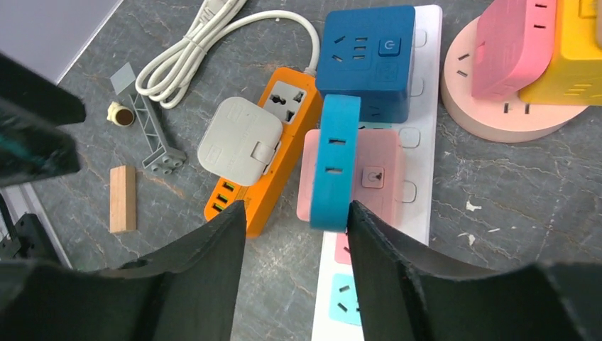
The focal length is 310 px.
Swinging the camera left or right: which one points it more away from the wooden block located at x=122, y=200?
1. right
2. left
1. right
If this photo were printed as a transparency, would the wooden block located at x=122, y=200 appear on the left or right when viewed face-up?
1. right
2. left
2. left
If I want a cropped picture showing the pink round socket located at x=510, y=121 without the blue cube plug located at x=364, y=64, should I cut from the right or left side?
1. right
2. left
2. left
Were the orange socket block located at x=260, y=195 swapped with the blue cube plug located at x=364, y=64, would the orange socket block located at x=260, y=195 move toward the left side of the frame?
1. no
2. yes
1. no
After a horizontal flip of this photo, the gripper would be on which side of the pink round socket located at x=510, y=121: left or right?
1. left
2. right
2. right
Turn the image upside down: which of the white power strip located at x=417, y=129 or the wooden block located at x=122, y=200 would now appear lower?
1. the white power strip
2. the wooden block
1. the white power strip
